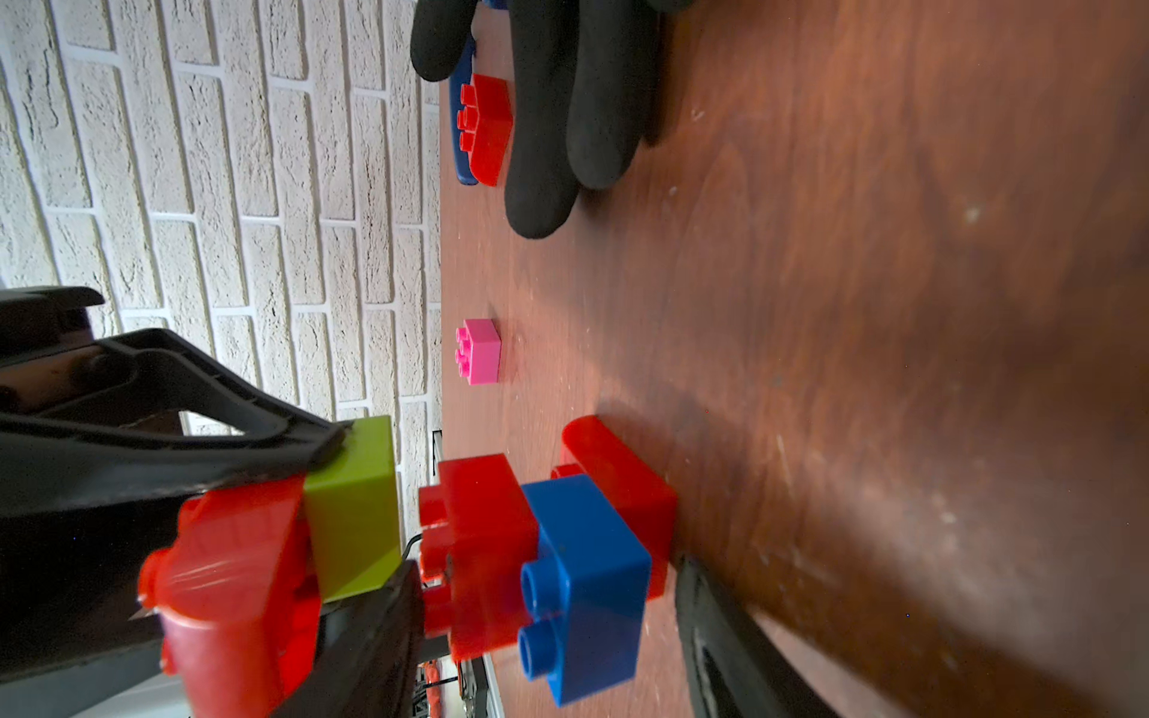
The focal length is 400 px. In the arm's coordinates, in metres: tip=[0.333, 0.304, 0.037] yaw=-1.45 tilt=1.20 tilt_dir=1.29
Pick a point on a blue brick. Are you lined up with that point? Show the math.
Blue brick: at (584, 578)
Going straight down, the gripper lands at: (557, 582)
Offset right in the picture: about 0.016 m
Offset up in the picture: about 0.011 m
Picture right, in the arm's axes = (cos(yaw), sin(yaw)) = (cos(-1.45), sin(-1.45)) = (0.121, -0.993)
Picture up, in the arm's axes = (-sin(yaw), cos(yaw)) = (0.993, 0.121)
Move = offset right * picture right + offset up * picture up = 0.016 * (0.121, -0.993) + 0.011 * (0.993, 0.121) = (0.013, -0.015) m
Target = tip + move = (0.333, 0.304) + (0.013, -0.015) = (0.346, 0.289) m
Distance to move = sqrt(0.013^2 + (-0.015)^2) = 0.01985 m
Lined up (within 0.02 m)? 0.01985 < 0.02, so yes
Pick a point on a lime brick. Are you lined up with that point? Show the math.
Lime brick: at (355, 503)
Going straight down, the gripper lands at: (557, 582)
Offset right in the picture: about -0.023 m
Offset up in the picture: about 0.016 m
Picture right, in the arm's axes = (cos(yaw), sin(yaw)) = (cos(-1.45), sin(-1.45)) = (0.121, -0.993)
Picture up, in the arm's axes = (-sin(yaw), cos(yaw)) = (0.993, 0.121)
Move = offset right * picture right + offset up * picture up = -0.023 * (0.121, -0.993) + 0.016 * (0.993, 0.121) = (0.013, 0.025) m
Target = tip + move = (0.333, 0.304) + (0.013, 0.025) = (0.346, 0.329) m
Distance to move = sqrt(0.013^2 + 0.025^2) = 0.028 m
Lined up (within 0.02 m)? 0.028 >= 0.02, so no
